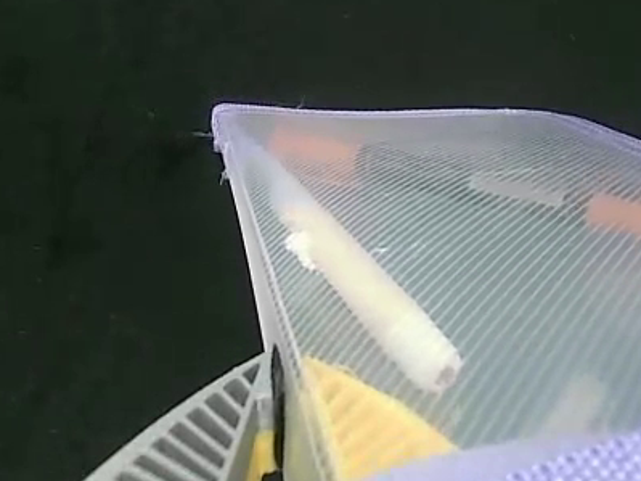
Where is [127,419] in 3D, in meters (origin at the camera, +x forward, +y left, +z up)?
(0.265, 0.069, -0.064)

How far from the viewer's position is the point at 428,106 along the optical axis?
0.303 meters

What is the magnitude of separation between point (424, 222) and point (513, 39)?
4.34 inches

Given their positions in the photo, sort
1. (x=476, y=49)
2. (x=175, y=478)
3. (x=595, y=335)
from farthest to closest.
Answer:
(x=476, y=49) → (x=595, y=335) → (x=175, y=478)

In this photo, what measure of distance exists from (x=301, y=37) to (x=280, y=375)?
0.617 ft

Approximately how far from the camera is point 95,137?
0.267 metres

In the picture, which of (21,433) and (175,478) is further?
(21,433)

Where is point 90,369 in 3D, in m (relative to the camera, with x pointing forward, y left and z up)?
(0.262, 0.080, -0.045)

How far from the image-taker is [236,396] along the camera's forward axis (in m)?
0.125

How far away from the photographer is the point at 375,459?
10.1 cm

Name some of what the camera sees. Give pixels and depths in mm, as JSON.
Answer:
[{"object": "pouch wall", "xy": [555, 295], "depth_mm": 227}]

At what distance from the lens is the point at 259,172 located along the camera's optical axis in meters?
0.248

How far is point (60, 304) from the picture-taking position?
0.853ft

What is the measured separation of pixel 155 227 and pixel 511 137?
0.145 meters

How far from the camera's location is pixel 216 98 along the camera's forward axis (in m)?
0.286

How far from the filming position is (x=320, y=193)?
25.6cm

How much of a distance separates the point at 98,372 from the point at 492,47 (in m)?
0.204

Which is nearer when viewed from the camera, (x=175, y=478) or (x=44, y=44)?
(x=175, y=478)
